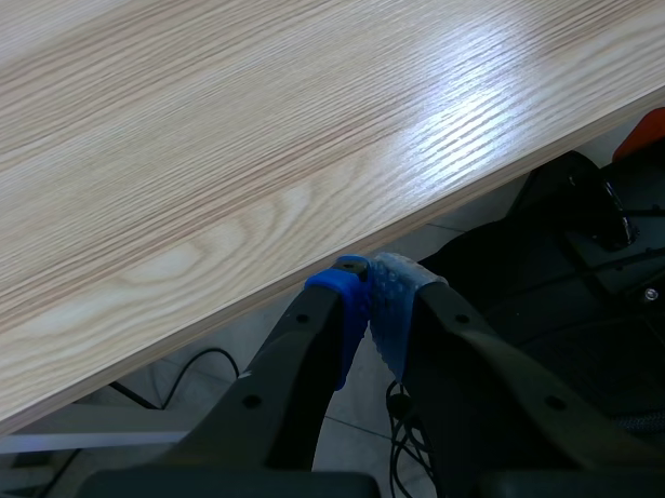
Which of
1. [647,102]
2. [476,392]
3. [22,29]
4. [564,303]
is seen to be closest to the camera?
[476,392]

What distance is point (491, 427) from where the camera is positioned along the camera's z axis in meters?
0.072

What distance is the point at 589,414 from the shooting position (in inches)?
2.46

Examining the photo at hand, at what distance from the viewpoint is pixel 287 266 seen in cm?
16.6

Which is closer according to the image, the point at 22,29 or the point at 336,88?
the point at 336,88

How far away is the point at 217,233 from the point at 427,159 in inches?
3.60

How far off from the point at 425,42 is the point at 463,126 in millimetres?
51

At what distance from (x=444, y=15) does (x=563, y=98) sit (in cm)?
7.0

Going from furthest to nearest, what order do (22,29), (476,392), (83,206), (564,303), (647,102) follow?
(564,303) > (22,29) > (83,206) > (647,102) > (476,392)

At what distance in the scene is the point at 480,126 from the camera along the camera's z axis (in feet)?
0.570

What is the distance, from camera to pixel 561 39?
18.3 centimetres

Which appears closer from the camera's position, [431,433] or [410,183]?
[431,433]

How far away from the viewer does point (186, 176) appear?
0.192 m

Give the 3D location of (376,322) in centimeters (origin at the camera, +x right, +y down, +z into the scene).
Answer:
(1.3, 2.1, 12.2)

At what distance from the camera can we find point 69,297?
0.179 meters

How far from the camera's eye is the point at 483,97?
17.9cm

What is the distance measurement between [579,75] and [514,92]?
0.027m

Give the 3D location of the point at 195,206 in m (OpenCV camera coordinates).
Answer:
(-0.059, -0.018, 0.185)

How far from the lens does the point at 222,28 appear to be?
22.4cm

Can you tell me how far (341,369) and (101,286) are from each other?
4.80 inches

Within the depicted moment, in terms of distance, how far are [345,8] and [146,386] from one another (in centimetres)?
84.1

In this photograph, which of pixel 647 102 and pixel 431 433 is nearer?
pixel 431 433

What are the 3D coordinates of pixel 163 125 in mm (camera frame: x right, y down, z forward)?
(-81, -59, 206)
